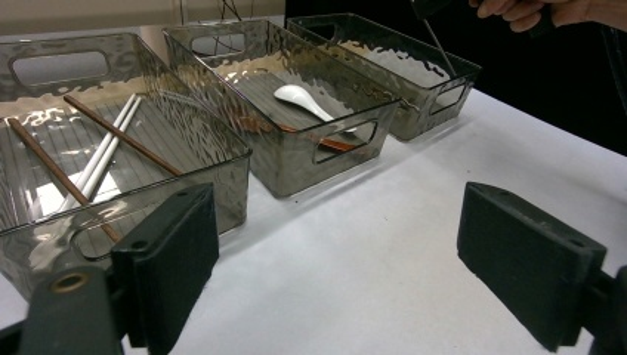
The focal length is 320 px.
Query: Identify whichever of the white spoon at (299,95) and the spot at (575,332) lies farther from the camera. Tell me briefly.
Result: The farther one is the white spoon at (299,95).
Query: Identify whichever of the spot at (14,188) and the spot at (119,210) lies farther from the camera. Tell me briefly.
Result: The farther one is the spot at (14,188).
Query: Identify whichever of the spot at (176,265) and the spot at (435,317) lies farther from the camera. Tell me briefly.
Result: The farther one is the spot at (435,317).
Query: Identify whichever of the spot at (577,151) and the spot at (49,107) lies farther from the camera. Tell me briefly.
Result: The farther one is the spot at (577,151).
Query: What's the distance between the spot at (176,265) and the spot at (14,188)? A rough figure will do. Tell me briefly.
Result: About 292 millimetres, straight-line.
